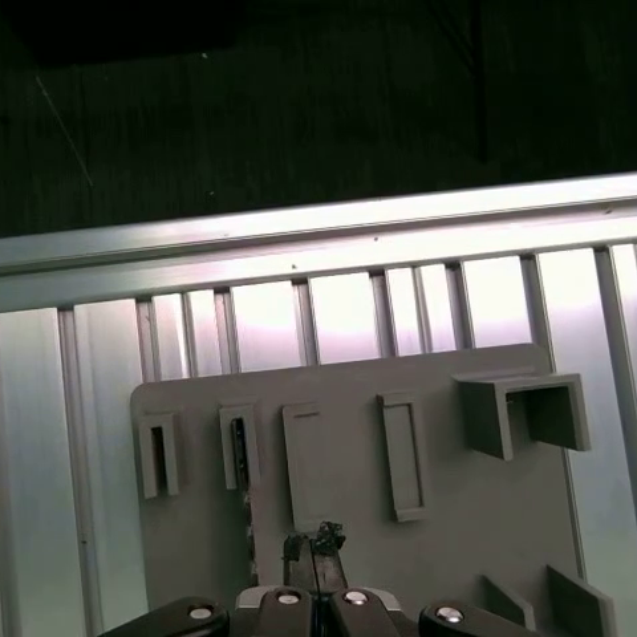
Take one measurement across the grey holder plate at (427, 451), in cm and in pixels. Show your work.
Physical size ≈ 20.8 cm
Opposite edges: (143, 529), (569, 489)
Size in the image = √((569 - 143)² + (529 - 489)²) = 428 px
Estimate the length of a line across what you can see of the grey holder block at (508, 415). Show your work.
Physical size ≈ 5.0 cm
Opposite edges: (465, 421), (583, 406)
Size in the image = √((583 - 465)² + (421 - 406)²) = 119 px
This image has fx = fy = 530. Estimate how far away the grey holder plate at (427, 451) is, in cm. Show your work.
Depth = focal length × physical size / size in the image = 530 × 20.8 / 428 = 25.8 cm
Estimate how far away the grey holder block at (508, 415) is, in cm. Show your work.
Depth = focal length × physical size / size in the image = 530 × 5.0 / 119 = 22.3 cm
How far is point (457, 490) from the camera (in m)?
0.254
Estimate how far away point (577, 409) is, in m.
0.221
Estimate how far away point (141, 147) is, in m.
1.081
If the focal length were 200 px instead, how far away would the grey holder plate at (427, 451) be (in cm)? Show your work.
Depth = focal length × physical size / size in the image = 200 × 20.8 / 428 = 9.7 cm
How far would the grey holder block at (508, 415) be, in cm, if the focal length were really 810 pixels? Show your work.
Depth = focal length × physical size / size in the image = 810 × 5.0 / 119 = 34.0 cm
